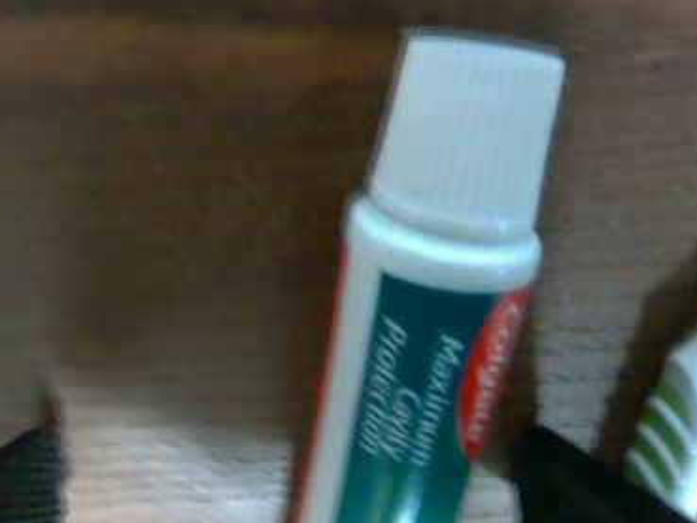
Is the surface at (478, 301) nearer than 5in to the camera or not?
yes
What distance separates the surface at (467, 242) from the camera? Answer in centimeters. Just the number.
7.2
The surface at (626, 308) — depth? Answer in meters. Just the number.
0.091
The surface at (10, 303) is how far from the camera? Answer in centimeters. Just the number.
8.0
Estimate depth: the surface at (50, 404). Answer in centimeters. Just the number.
8.7
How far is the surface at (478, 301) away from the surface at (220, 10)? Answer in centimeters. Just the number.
4.5
